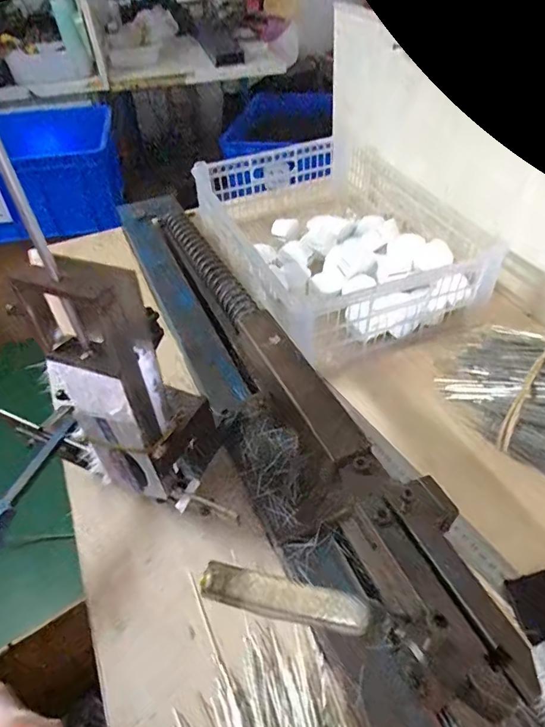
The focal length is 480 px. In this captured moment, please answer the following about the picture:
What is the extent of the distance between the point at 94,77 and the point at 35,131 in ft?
2.40

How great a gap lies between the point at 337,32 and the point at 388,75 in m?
0.12

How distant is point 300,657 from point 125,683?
132 mm

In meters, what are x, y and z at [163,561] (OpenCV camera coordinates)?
(-0.096, 0.174, 0.416)

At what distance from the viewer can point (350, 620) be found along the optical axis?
22.8 centimetres

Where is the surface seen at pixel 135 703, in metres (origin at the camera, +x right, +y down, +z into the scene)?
(-0.099, 0.247, 0.345)

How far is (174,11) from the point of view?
4.540 ft

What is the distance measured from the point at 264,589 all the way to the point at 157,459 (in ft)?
0.48

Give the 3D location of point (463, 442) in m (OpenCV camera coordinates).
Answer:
(0.202, 0.084, 0.504)

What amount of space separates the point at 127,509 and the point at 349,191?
62.2 centimetres

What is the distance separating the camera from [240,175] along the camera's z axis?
0.74 metres

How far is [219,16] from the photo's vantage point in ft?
4.96

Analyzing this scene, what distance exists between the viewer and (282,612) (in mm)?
223

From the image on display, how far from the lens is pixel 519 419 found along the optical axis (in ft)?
1.49

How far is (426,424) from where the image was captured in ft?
1.72

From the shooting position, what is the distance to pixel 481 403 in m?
0.51

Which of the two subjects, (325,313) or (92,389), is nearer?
(92,389)

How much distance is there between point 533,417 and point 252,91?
138.6 cm

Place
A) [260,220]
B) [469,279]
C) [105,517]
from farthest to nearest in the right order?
[260,220]
[469,279]
[105,517]

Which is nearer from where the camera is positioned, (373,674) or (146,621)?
(373,674)

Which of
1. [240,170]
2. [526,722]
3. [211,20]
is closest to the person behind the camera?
[526,722]

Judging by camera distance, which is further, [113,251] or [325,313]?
[113,251]

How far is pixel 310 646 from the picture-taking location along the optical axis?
36.5cm
